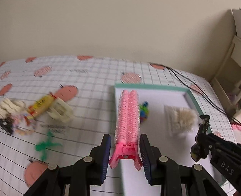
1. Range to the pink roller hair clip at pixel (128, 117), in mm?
Approx. 134mm
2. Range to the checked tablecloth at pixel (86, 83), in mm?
Approx. 327mm
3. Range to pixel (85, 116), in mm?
Approx. 252mm
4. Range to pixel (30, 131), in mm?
Approx. 202mm
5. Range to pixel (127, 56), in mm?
Approx. 482mm
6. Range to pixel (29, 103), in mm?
Approx. 256mm
